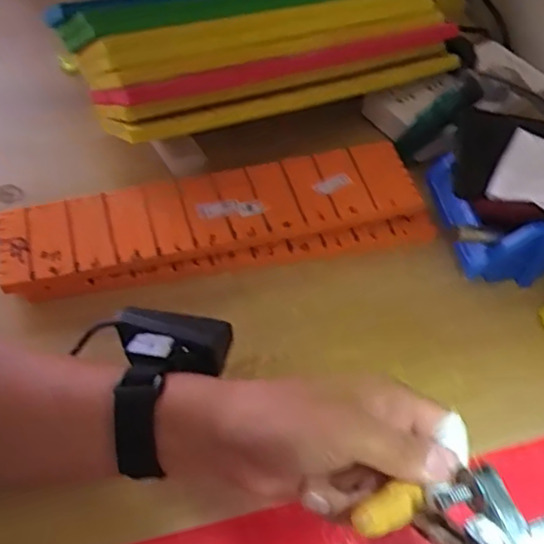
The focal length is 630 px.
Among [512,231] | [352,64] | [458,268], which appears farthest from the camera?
[352,64]

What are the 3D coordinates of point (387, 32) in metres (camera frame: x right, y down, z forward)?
(0.117, -0.242, 0.632)

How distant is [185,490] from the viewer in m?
0.42

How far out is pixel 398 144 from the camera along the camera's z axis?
1.927ft

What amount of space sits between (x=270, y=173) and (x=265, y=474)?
11.65 inches

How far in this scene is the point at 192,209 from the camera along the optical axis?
535 millimetres

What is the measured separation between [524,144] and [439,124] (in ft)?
0.27

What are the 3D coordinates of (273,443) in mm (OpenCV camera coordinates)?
(1, 85, 314)

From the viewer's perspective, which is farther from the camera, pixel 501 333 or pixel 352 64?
pixel 352 64

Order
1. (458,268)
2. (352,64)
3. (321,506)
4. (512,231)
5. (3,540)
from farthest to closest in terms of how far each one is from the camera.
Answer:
(352,64), (458,268), (512,231), (3,540), (321,506)

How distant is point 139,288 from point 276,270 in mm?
113

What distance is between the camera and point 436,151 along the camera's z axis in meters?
0.58

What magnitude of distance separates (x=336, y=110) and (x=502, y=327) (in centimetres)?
24.8

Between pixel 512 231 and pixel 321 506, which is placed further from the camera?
pixel 512 231

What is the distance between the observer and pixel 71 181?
2.019ft

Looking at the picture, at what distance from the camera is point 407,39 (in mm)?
625

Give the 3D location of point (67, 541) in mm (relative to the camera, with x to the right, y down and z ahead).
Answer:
(-134, 177, 416)

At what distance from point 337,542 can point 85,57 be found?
46.6 centimetres

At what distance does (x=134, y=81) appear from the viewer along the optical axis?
53.0cm

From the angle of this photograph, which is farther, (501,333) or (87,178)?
(87,178)

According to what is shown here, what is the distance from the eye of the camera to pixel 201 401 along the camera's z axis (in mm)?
343

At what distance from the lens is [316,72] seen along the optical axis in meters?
0.58

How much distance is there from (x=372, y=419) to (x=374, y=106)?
1.254 ft
